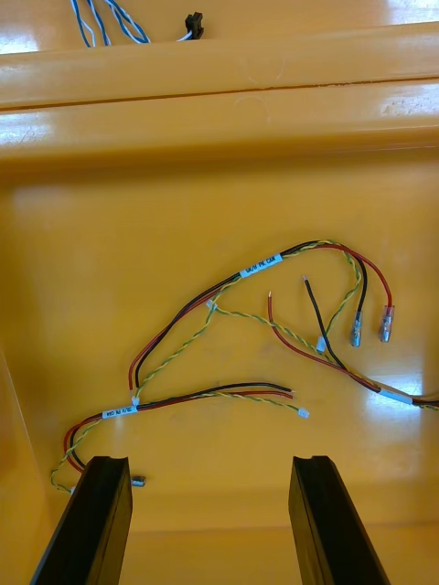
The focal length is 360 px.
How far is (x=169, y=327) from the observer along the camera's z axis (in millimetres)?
214

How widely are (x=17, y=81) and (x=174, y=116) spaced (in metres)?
0.052

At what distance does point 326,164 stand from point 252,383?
0.442 feet

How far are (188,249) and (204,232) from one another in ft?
0.041

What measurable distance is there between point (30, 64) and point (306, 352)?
19.0 cm

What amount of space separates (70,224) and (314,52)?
0.463ft

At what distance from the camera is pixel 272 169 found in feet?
0.605

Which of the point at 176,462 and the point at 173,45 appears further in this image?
the point at 176,462

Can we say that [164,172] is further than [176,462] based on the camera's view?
No

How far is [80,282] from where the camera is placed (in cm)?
20.6

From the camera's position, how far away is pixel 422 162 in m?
0.184

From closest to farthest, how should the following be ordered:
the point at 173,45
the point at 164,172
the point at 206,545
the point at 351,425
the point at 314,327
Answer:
1. the point at 173,45
2. the point at 164,172
3. the point at 314,327
4. the point at 351,425
5. the point at 206,545

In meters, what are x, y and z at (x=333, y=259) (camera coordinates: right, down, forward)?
(0.067, -0.018, 0.200)

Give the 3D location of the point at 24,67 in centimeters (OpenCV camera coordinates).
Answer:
(-6.1, -7.3, 11.6)

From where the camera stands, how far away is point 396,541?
10.26 inches

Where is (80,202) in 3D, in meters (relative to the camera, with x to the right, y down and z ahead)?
(-0.070, -0.048, 0.191)

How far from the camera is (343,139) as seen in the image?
123mm

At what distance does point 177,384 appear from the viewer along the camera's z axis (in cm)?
22.8

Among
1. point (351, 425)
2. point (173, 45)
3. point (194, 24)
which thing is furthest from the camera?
point (351, 425)

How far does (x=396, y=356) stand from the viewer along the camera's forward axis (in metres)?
0.221

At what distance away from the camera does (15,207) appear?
0.192 m

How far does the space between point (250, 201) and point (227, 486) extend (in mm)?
200

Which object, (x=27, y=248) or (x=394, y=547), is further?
(x=394, y=547)
